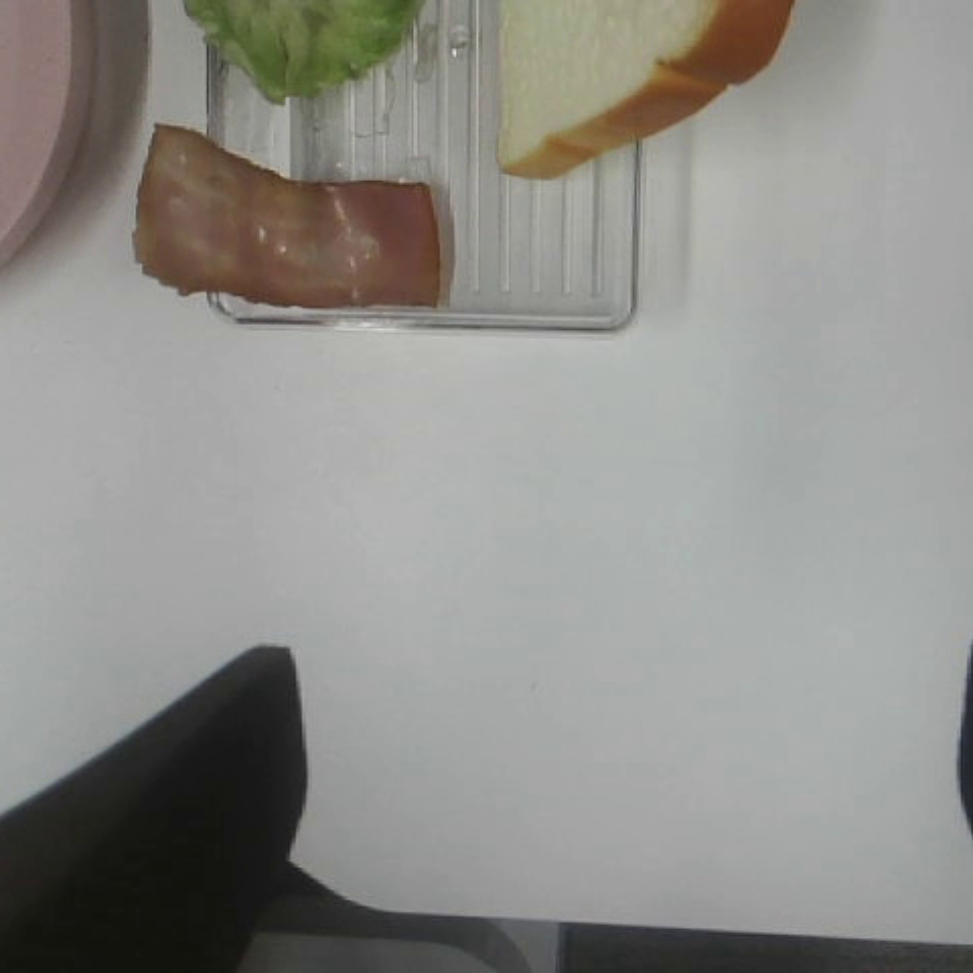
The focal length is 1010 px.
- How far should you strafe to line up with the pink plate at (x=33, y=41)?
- Probably 19.7cm to the left.
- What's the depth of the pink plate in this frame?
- 34.8cm.
